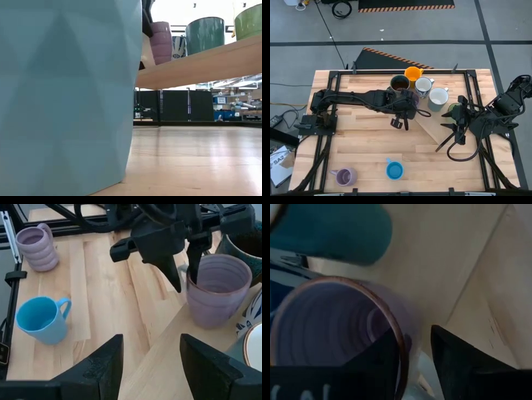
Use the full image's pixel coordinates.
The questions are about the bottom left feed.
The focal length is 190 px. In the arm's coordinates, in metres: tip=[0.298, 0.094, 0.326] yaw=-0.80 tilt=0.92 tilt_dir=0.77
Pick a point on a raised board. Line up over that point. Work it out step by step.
Raised board: at (163, 358)
Where the gripper would land: (142, 391)
Offset right in the picture: about 0.034 m
Offset up in the picture: about 0.051 m
Picture right, in the arm's axes = (cos(yaw), sin(yaw)) = (cos(-0.80), sin(-0.80)) = (0.697, -0.717)
Picture up, in the arm's axes = (-sin(yaw), cos(yaw)) = (0.717, 0.697)
Move = offset right * picture right + offset up * picture up = 0.034 * (0.697, -0.717) + 0.051 * (0.717, 0.697) = (0.060, 0.011) m
Goal = tip + move = (0.298, 0.094) + (0.060, 0.011) = (0.358, 0.105) m
Length of the move = sqrt(0.060^2 + 0.011^2) = 0.061 m
Lined up before the move (within 0.02 m)? 0.061 >= 0.02, so no
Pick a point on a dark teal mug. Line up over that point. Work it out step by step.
Dark teal mug: at (256, 244)
Where the gripper would land: (142, 391)
Offset right in the picture: about 0.209 m
Offset up in the picture: about 0.238 m
Picture right, in the arm's axes = (cos(yaw), sin(yaw)) = (cos(-0.80), sin(-0.80)) = (0.697, -0.717)
Picture up, in the arm's axes = (-sin(yaw), cos(yaw)) = (0.717, 0.697)
Move = offset right * picture right + offset up * picture up = 0.209 * (0.697, -0.717) + 0.238 * (0.717, 0.697) = (0.316, 0.016) m
Goal = tip + move = (0.298, 0.094) + (0.316, 0.016) = (0.614, 0.110) m
Length of the move = sqrt(0.316^2 + 0.016^2) = 0.316 m
Lined up before the move (within 0.02 m)? 0.316 >= 0.02, so no
